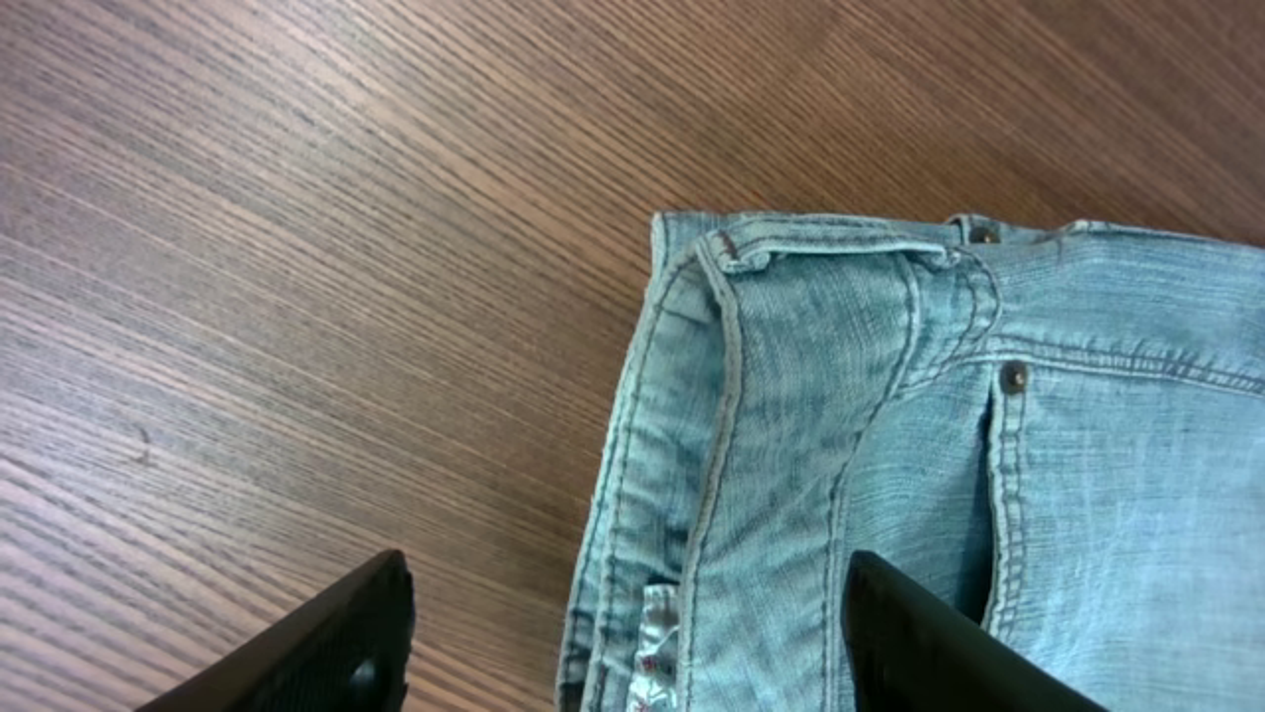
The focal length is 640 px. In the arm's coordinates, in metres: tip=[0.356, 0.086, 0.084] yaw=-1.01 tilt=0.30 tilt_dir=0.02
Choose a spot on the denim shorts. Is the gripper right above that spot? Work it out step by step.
Denim shorts: pixel (955, 394)
Going straight down, the gripper lands at: (579, 408)
Gap right in the image ≈ 0.111 m
Gap up in the image ≈ 0.004 m
Image right, in the arm's axes = (cos(yaw), sin(yaw)) = (cos(-1.01), sin(-1.01)) = (0.532, -0.847)
Image up, in the arm's axes = (-sin(yaw), cos(yaw)) = (0.847, 0.532)
Move = gap right · image right + gap up · image up = 0.111 · (0.532, -0.847) + 0.004 · (0.847, 0.532) = (0.062, -0.092) m
New position = tip + move = (0.356, 0.086) + (0.062, -0.092) = (0.418, -0.006) m
Length of the move = √(0.062² + (-0.092)²) = 0.111 m
Lined up (within 0.02 m)? 0.111 ≥ 0.02, so no
